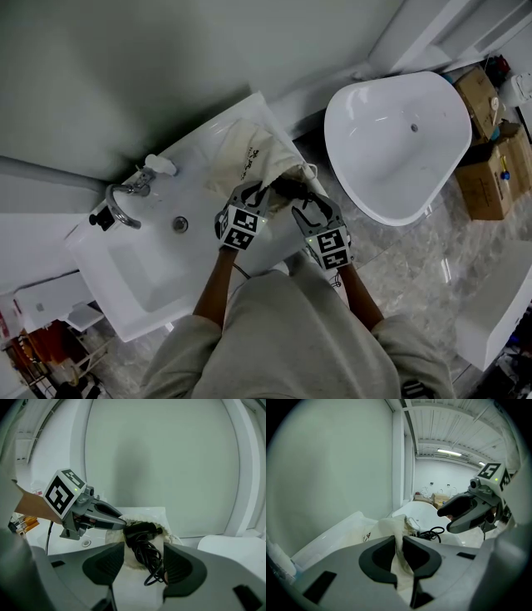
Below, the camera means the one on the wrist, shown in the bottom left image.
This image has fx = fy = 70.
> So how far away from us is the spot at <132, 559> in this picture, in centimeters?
The spot at <132, 559> sits 18.5cm from the camera.
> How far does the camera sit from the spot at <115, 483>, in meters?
The spot at <115, 483> appears at a camera distance of 0.638m.
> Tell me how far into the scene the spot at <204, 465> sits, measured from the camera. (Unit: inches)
In this image, the depth of the spot at <204, 465> is roughly 14.6in.
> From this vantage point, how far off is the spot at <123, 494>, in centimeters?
From the lens, the spot at <123, 494> is about 64.7cm away.
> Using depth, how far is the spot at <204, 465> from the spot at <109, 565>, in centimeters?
From the spot at <204, 465> to the spot at <109, 565> it is 75.6cm.
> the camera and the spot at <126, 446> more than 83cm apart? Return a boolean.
false
